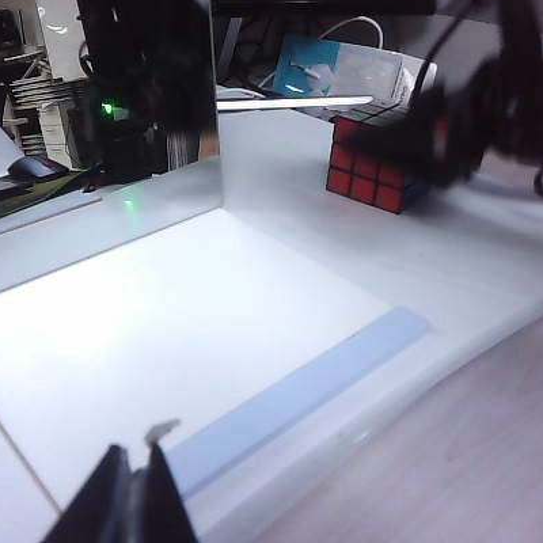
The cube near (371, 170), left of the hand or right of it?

right

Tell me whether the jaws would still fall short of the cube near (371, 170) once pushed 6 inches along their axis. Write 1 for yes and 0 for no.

1

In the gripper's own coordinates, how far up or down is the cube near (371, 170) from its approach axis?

down 3.8 inches

